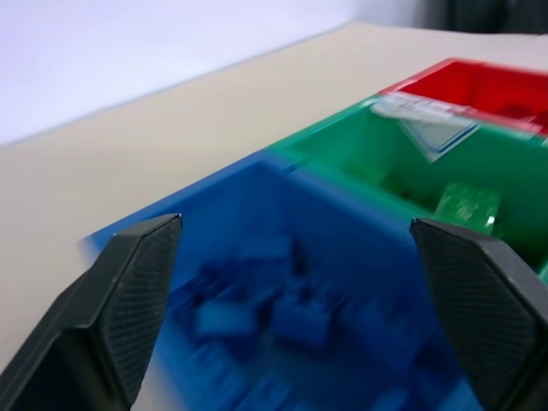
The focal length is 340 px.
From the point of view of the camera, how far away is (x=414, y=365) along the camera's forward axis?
16.1 centimetres

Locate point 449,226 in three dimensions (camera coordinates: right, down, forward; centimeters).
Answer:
(4.5, 0.5, 8.7)

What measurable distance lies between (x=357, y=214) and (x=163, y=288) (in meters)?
0.112

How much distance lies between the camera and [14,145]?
46.8 centimetres

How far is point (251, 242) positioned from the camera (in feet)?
0.696

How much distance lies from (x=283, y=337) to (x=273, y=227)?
0.217 ft

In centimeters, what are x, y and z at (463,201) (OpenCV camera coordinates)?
(13.2, -0.4, 23.3)

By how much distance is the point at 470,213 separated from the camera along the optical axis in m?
0.224

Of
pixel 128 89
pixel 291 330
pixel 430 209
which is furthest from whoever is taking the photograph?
pixel 128 89

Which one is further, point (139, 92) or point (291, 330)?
point (139, 92)

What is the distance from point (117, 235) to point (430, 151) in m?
0.239

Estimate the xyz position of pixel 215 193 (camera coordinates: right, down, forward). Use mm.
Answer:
(-34, -8, 195)

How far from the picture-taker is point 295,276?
0.680 ft

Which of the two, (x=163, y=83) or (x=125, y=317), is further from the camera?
(x=163, y=83)

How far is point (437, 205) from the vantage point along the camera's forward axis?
9.33 inches

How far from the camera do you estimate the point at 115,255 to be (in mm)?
69

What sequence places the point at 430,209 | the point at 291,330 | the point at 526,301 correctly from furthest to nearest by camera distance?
the point at 430,209 → the point at 291,330 → the point at 526,301

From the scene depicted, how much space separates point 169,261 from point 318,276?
0.131 meters

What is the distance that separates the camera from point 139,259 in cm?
7.1

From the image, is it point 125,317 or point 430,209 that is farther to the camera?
point 430,209

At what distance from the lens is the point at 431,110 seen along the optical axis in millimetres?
256

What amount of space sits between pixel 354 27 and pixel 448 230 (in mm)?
835

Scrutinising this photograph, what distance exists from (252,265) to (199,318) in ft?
0.143
